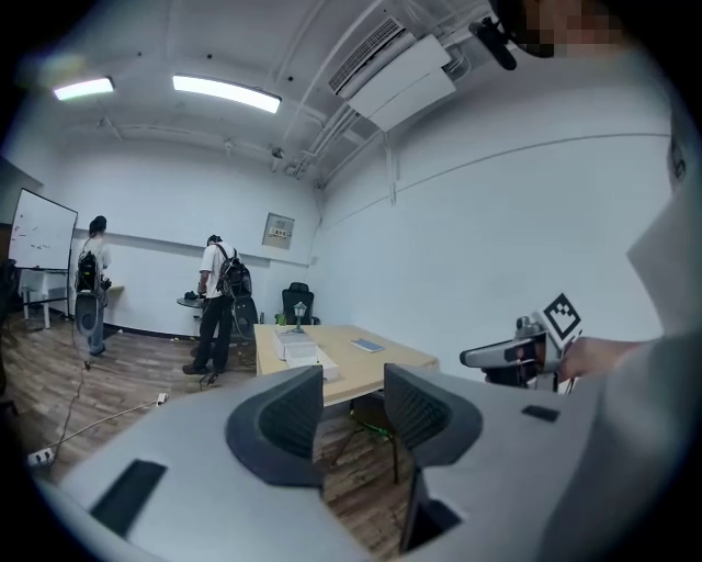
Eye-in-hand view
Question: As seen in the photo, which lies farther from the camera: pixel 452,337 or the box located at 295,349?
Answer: Pixel 452,337, by depth.

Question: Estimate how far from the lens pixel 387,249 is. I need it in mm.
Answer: It's about 1524 mm away.

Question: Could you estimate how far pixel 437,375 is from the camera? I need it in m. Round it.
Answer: I'd say 0.08 m.

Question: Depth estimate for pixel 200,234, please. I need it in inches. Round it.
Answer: Roughly 76 in from the viewpoint.

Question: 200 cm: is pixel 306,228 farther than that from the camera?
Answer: yes

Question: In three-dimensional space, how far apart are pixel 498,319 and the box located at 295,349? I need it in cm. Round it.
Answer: 109 cm

